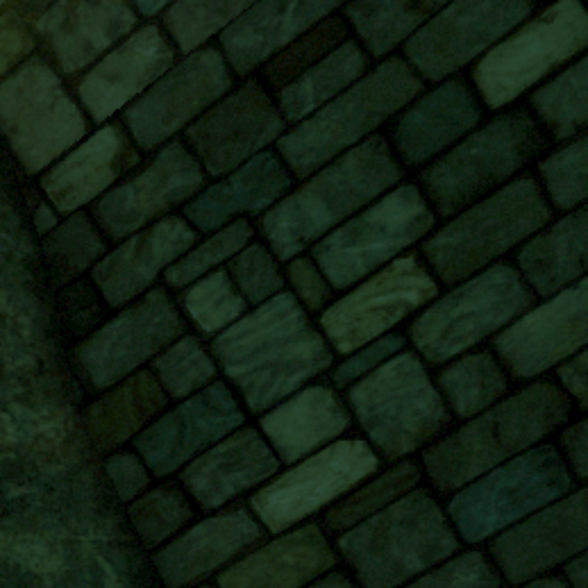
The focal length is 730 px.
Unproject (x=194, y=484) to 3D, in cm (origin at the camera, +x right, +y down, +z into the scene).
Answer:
(-81, 156, 569)

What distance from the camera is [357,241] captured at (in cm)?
581

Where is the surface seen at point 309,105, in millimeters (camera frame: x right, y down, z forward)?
(112, -1353, 6022)

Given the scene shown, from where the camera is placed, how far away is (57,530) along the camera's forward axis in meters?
5.62

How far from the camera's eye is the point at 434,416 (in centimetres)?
551

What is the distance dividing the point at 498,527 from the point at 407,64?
3534 mm

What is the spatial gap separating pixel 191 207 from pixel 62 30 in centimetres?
179

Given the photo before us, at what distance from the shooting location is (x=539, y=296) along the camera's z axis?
555cm

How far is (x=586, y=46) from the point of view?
5781 mm

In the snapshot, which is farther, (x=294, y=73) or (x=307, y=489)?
(x=294, y=73)

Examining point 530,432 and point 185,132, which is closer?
point 530,432

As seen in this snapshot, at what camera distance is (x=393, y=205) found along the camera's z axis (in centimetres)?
581

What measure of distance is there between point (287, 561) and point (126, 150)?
3.54 metres

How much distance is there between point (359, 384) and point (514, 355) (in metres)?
1.16

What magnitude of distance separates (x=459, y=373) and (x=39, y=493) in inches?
137

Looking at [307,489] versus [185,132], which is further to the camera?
[185,132]

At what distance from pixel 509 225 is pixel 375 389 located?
154 centimetres

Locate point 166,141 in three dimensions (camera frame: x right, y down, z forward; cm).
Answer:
(-102, -113, 615)

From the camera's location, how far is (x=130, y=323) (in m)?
5.98

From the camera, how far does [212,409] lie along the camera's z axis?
577 centimetres

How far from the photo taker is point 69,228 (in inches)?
243
